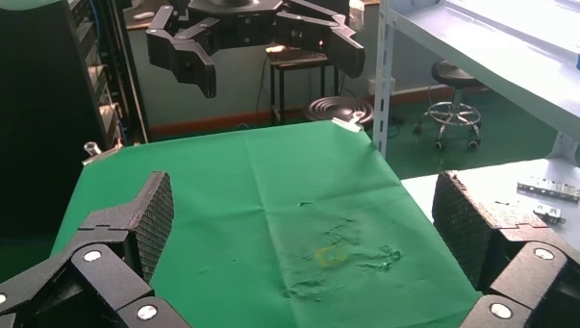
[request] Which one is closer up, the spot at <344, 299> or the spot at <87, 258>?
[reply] The spot at <87, 258>.
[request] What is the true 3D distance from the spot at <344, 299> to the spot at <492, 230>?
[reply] About 45.5 cm.
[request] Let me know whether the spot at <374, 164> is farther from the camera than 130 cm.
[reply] No.
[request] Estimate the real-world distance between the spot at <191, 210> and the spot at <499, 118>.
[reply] About 242.9 cm.
